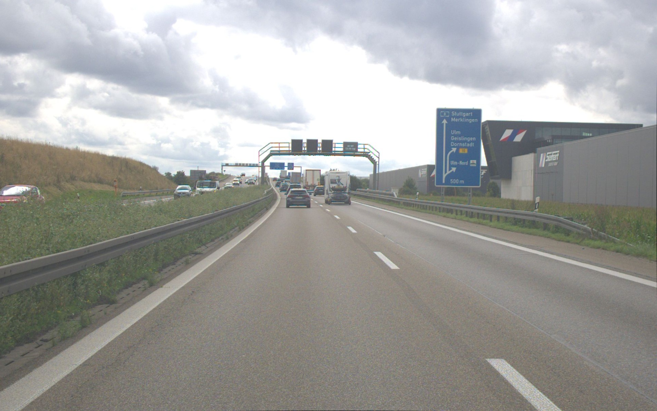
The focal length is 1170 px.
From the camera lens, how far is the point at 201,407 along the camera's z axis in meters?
8.21

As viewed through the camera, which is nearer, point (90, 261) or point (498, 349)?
point (498, 349)

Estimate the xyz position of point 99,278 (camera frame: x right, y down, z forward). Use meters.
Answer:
(-2.92, 0.98, 15.13)

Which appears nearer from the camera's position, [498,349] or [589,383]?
[589,383]

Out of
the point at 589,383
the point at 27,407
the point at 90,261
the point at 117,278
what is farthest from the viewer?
the point at 117,278

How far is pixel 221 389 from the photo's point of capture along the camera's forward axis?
8942mm

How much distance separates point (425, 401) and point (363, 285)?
1014cm

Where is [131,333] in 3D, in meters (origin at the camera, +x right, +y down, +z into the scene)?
(-2.06, 1.39, 12.41)

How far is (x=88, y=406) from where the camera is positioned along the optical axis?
27.5ft

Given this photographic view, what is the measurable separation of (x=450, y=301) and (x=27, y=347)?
6.59m

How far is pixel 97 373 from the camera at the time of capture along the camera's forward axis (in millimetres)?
9777

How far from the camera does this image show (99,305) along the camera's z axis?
15.0m

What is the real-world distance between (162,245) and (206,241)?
875 centimetres

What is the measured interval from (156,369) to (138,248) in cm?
943

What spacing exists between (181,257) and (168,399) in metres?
15.9

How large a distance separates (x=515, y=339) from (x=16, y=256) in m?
5.20

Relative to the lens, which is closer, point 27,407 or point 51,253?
point 27,407

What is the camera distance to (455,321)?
13.6 meters

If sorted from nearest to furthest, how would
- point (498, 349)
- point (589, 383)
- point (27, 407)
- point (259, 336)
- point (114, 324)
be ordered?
point (27, 407)
point (589, 383)
point (498, 349)
point (259, 336)
point (114, 324)

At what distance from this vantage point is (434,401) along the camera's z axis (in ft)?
27.8

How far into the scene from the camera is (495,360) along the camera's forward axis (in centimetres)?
1050

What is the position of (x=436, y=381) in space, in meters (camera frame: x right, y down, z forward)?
(0.89, 1.44, 9.43)

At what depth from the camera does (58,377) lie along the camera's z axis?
9.57 meters
